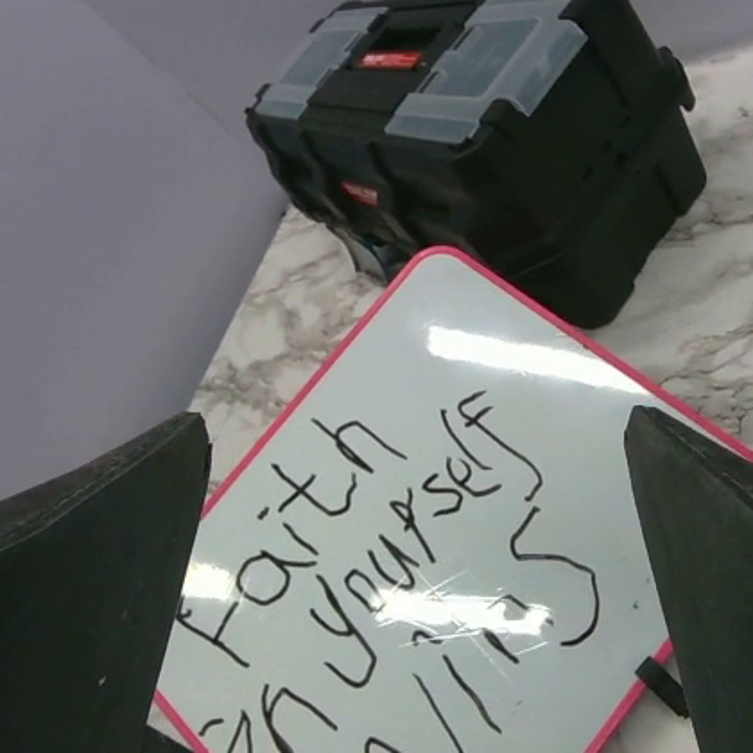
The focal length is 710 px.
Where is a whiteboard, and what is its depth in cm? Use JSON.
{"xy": [418, 578], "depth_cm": 42.8}
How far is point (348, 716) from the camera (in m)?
0.410
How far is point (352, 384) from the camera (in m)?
0.478
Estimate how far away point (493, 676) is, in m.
0.402
